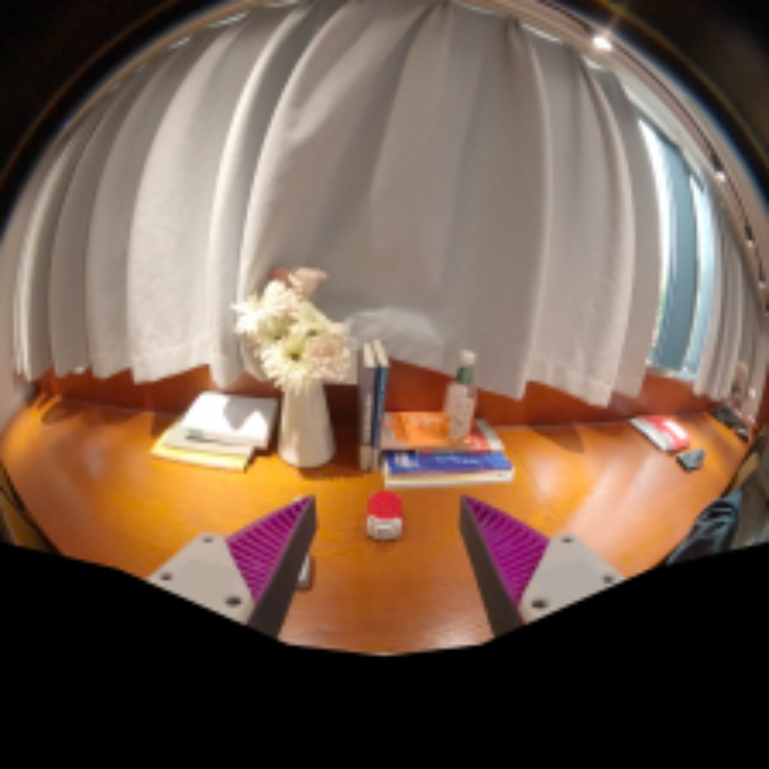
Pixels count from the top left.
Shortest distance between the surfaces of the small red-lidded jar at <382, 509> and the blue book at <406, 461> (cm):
10.0 centimetres
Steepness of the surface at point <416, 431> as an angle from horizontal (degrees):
1°
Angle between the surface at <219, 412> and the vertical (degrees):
81°
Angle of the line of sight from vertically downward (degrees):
66°
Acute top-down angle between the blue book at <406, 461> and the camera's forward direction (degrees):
85°
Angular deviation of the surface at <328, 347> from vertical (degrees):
34°
